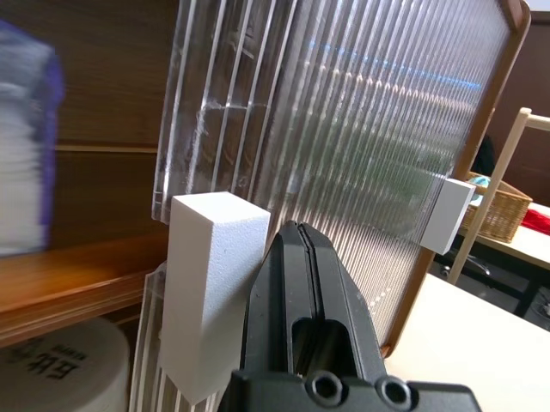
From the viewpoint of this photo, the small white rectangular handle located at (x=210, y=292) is 8 centimeters away.
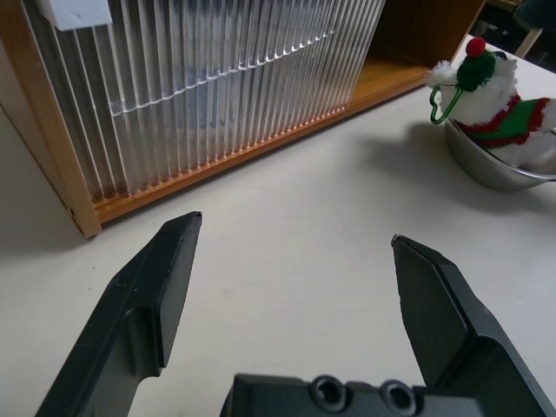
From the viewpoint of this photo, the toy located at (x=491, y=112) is 28 centimeters away.
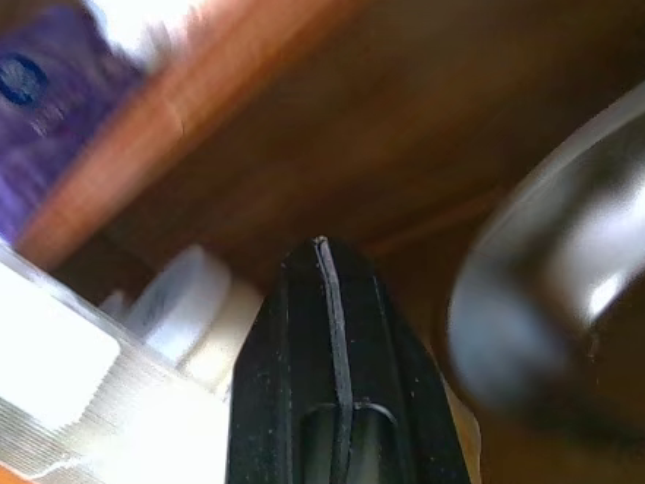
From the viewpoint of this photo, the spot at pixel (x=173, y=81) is 13 centimeters away.
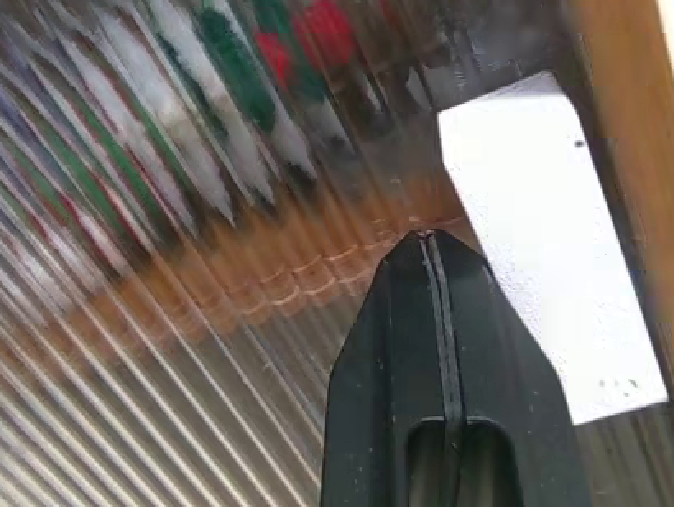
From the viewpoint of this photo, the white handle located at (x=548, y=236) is 10 centimeters away.
